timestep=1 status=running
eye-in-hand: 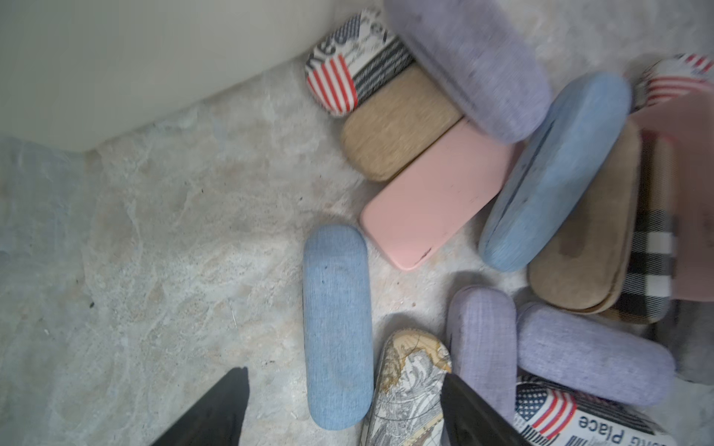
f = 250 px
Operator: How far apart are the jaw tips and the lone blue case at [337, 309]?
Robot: 11.1cm
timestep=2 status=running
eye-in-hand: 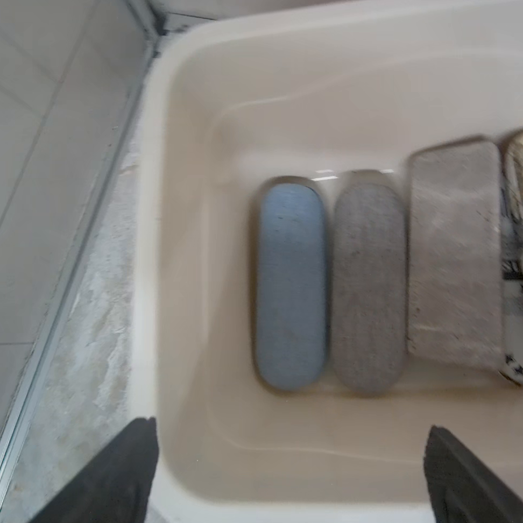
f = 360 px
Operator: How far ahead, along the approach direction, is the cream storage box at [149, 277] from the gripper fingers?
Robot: 8.0cm
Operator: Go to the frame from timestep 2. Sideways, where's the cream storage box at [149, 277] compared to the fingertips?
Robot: Left 6.8cm
